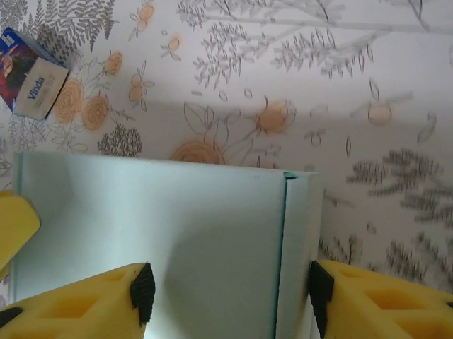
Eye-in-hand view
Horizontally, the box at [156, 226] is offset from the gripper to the left.
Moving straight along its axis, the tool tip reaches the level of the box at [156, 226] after 1.4 centimeters.
